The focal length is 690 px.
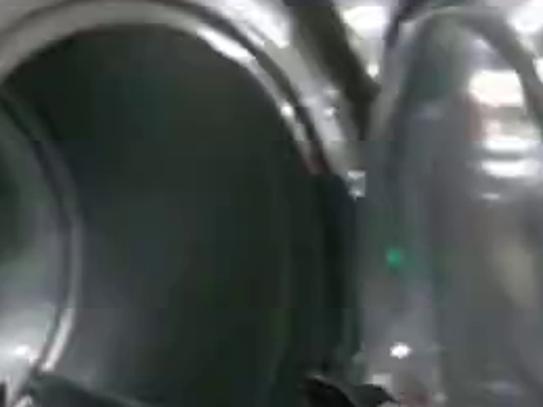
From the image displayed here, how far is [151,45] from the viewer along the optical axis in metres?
0.540

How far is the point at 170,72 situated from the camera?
1.840 feet

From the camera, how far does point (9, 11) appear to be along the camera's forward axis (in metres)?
0.423

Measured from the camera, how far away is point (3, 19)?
0.419 metres
